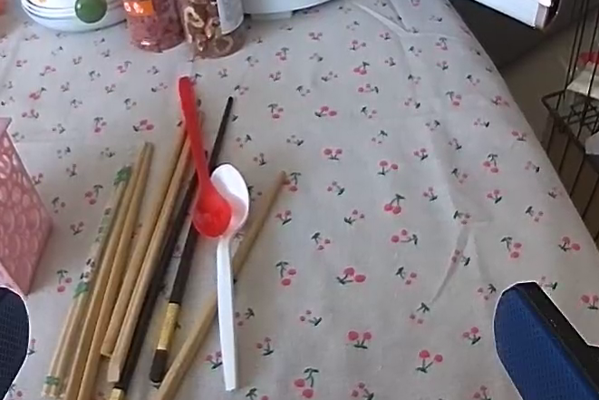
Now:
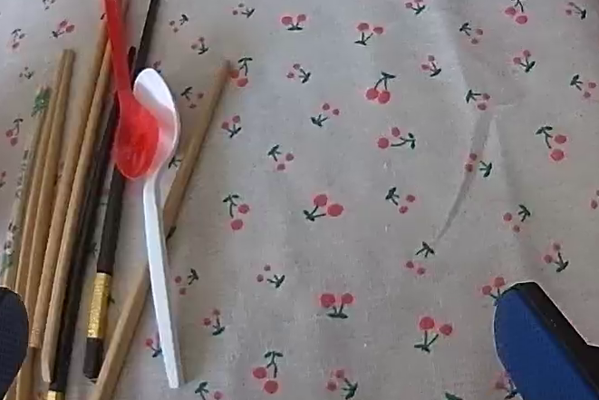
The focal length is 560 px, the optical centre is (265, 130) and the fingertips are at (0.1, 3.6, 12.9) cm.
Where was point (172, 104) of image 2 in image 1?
[245, 190]
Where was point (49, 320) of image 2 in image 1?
[121, 334]
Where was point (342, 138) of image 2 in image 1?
[366, 233]
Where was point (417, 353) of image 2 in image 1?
[418, 373]
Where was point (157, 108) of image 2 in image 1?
[231, 193]
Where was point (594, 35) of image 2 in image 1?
[544, 184]
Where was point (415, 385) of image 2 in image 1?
[416, 395]
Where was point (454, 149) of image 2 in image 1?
[444, 247]
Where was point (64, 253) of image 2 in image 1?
[141, 286]
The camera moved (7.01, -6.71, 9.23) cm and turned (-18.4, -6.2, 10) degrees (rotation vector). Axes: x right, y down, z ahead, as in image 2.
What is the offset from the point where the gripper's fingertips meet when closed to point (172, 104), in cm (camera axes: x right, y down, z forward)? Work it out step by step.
Match in image 1: (245, 190)
Lens distortion: small
With the camera's turn undone = (245, 190) rotated by (18.4, 6.2, -10) degrees = (301, 6)
Parallax in x = 301 - 172 = 129 px
Pixels from centre = 301 - 265 = 36 px
Depth = (focal length * move right - pixels from centre * move ahead) / parallax = (560 * 7.01 - 36 * 9.23) / 129 = (3925.6 - 332.28) / 129 = 3593.32 / 129 = 27.9 cm
Right of the camera = (x - centre x) * depth / focal length = (172 - 265) * 27.9 / 560 = -4.6 cm
Down from the camera = (y - centre y) * depth / focal length = (104 - 130) * 27.9 / 560 = -1.3 cm
Offset = (right, down, depth) - fingertips = (-4.6, -1.3, 27.9) - (0.1, 3.6, 12.9) = (-4.7, -4.9, 15.0) cm
Between the fingers? no
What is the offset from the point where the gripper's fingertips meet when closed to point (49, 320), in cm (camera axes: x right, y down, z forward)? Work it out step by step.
Match in image 1: (121, 334)
Lens distortion: too large to triangulate
Depth ≈ 24.9 cm
Right of the camera ≈ -10.6 cm
Down from the camera ≈ 9.3 cm
Offset = (right, down, depth) - fingertips = (-10.6, 9.3, 24.9) - (0.1, 3.6, 12.9) = (-10.7, 5.7, 12.0) cm
Between the fingers? no
